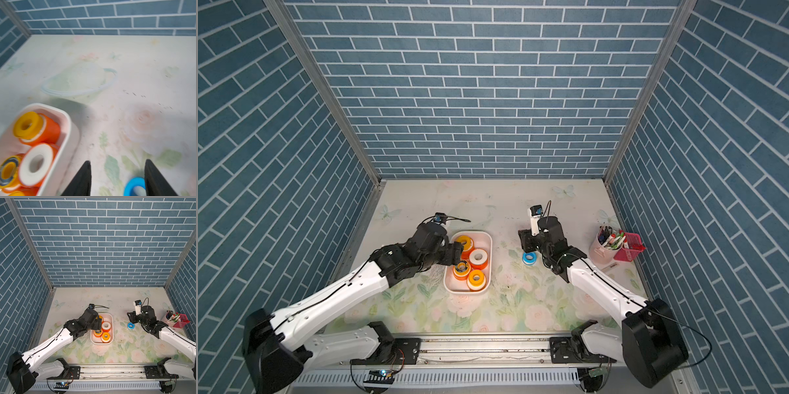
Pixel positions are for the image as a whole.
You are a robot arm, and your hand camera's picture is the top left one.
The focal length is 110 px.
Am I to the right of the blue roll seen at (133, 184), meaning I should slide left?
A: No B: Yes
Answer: A
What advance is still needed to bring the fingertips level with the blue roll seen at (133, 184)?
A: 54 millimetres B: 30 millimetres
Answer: A
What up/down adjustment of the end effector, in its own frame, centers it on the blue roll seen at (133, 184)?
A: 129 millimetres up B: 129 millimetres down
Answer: B
